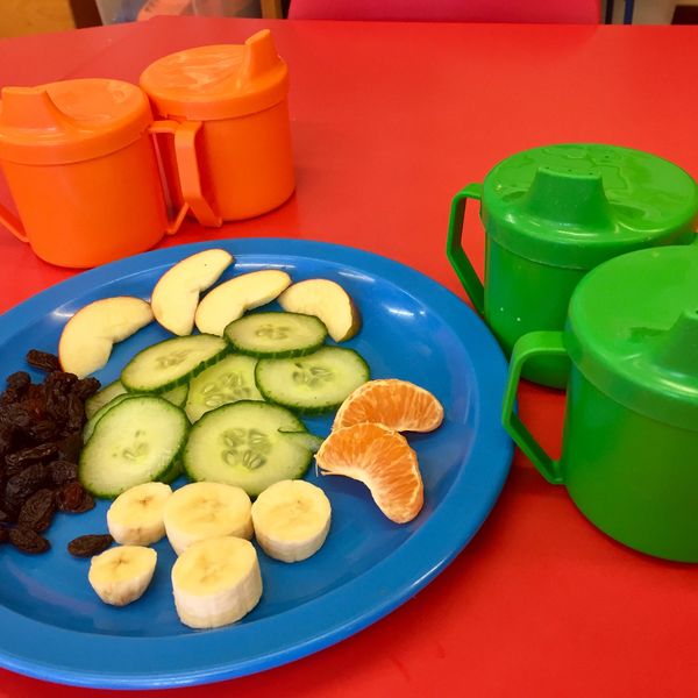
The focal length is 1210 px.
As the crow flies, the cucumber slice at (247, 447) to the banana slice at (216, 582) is 2.9 inches.
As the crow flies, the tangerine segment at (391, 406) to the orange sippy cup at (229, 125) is 7.1 inches.
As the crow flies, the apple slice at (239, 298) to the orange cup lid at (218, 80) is 4.4 inches.
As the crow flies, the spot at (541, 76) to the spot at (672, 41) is 3.6 inches.
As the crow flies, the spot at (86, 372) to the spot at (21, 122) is 4.6 inches.
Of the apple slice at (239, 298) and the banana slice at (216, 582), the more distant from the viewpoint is the apple slice.
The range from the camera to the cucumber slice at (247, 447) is 18.3 inches.
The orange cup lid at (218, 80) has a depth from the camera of 22.6 inches.
